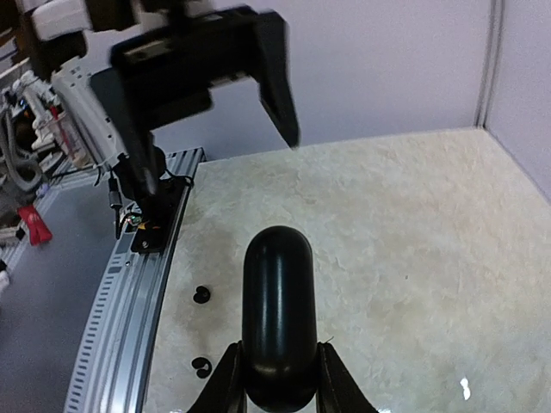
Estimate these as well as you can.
nearer the camera, the point at x=365, y=139 or the point at x=453, y=349 = point at x=453, y=349
camera range to the point at x=399, y=91 (centimetres) = 59.6
nearer the camera, the point at x=225, y=331 or the point at x=303, y=249 = point at x=303, y=249
the point at x=58, y=393 depth (centimetres) = 29.2
sensor-to-point at x=197, y=168 distance (centimetres) = 64.7
